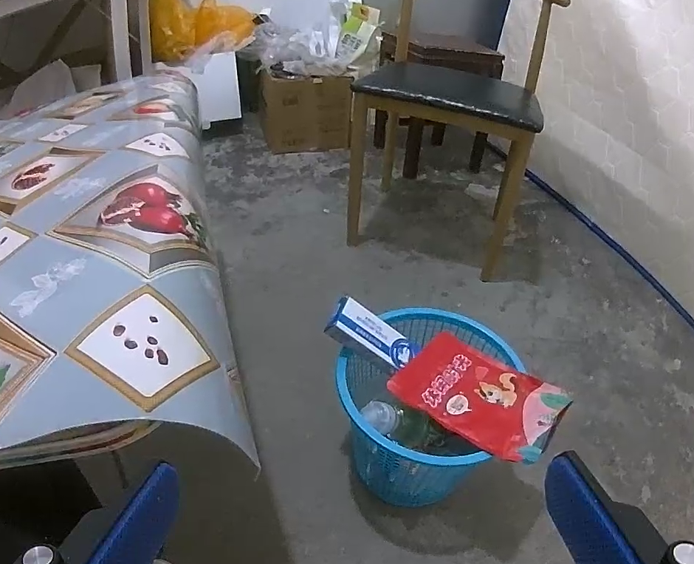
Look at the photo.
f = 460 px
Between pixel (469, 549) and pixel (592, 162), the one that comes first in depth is pixel (469, 549).
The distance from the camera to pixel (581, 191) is 1.3 m.
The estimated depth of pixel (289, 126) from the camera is 1.5 m.
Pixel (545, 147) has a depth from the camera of 1.5 m.
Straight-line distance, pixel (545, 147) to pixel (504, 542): 1.3 m.
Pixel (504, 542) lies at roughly 0.6 m from the camera.
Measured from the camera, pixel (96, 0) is 1.3 m away.
